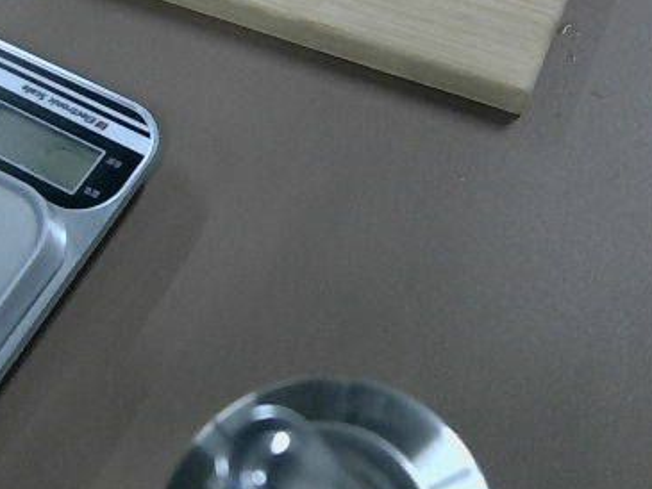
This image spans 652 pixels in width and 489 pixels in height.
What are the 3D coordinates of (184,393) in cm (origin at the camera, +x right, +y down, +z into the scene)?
(-5.0, 5.3, 29.5)

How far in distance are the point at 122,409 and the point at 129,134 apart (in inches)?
4.05

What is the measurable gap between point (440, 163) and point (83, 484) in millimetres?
177

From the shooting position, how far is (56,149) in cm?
31.5

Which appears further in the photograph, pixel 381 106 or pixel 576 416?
pixel 381 106

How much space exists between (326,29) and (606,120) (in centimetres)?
12.0

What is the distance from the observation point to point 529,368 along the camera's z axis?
0.958 feet

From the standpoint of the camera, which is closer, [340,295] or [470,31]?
[340,295]

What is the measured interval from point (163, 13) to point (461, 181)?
0.154 meters

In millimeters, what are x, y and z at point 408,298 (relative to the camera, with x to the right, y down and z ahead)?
(30, 20, 305)

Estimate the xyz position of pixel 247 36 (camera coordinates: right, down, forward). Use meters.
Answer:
(-0.034, -0.091, 0.358)

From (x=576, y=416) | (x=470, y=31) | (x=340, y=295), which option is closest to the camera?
(x=576, y=416)

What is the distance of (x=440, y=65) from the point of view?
329 mm

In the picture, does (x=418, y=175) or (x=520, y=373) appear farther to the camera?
(x=418, y=175)

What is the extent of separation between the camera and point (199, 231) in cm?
32.1

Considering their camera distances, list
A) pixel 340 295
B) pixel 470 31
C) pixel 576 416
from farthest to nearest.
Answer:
pixel 470 31, pixel 340 295, pixel 576 416

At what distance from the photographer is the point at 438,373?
0.293m

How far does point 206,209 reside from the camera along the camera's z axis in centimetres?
32.5

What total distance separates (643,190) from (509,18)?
0.087 metres

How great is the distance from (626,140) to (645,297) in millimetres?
67

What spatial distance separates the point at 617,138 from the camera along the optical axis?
0.328 m

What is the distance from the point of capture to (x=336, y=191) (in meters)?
0.325

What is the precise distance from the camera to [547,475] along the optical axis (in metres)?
0.277
